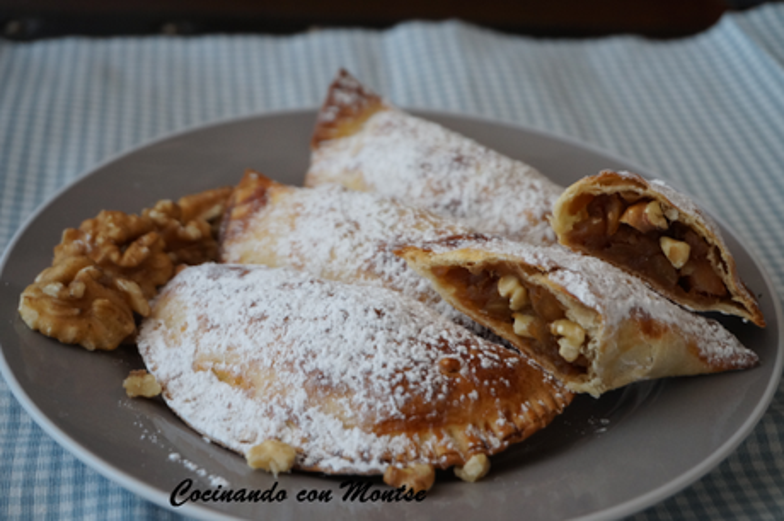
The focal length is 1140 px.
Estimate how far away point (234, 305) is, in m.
0.34
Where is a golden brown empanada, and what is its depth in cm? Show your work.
Position in the image: (336, 373)
Opposite edges: (142, 332), (554, 414)
Span in the image = sqrt((554 - 142)^2 + (414 - 332)^2) = 420 px
Actual span: about 12.0 cm
Depth = focal length * actual span / span in the image = 1140 * 12.0 / 420 = 32.6 cm
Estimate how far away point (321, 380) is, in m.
0.32
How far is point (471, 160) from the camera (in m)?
0.41
